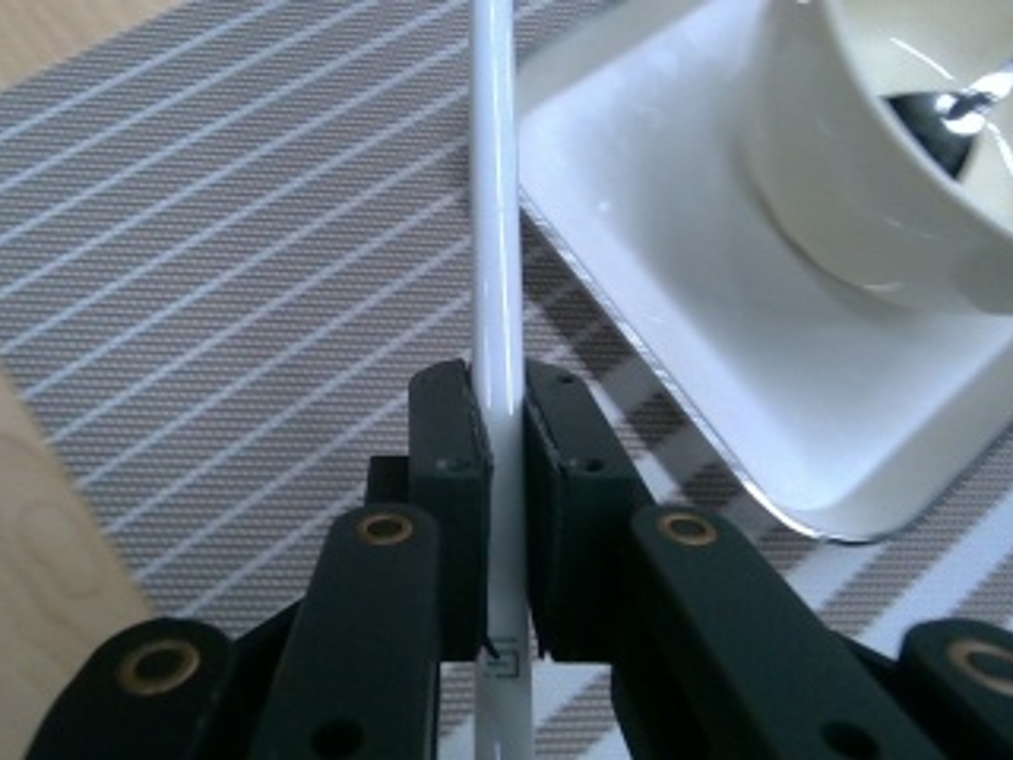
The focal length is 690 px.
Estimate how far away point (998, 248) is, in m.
0.13
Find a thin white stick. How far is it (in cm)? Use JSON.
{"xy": [498, 324], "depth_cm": 9.8}
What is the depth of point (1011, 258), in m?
0.13
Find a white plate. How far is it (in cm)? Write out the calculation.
Pixel: (846, 394)
Edges: (564, 42), (976, 454)
Size in the image = sqrt((976 - 564)^2 + (454 - 42)^2) = 583 px
Physical size: about 14.9 cm
Distance = focal length * physical size / size in the image = 690 * 14.9 / 583 = 17.6 cm
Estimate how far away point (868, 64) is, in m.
0.20
